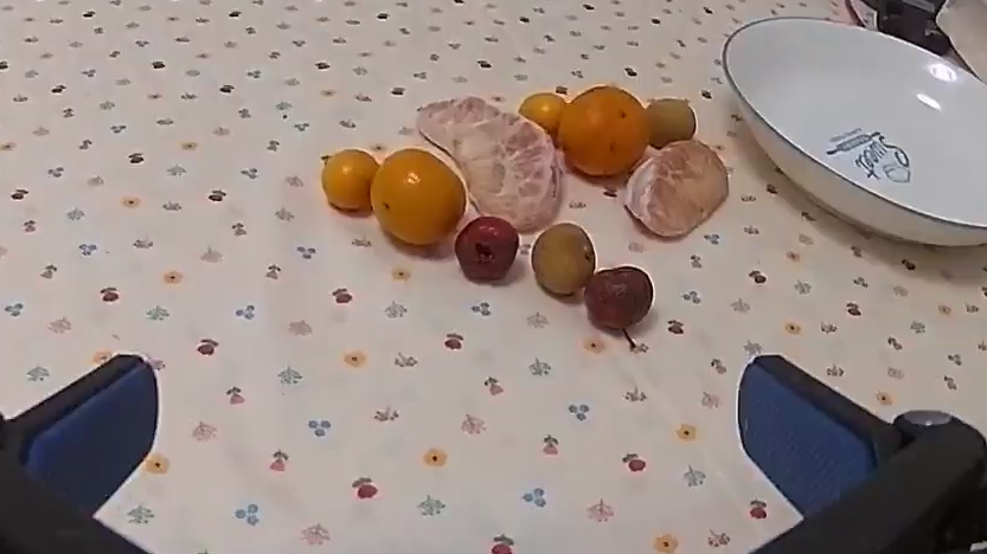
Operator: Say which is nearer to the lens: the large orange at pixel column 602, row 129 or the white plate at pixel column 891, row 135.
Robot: the large orange
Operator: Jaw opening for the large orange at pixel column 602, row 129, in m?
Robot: 0.042 m
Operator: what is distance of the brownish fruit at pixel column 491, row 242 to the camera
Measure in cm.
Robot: 33.9 cm
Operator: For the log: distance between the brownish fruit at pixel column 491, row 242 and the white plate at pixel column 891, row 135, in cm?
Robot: 28.1 cm
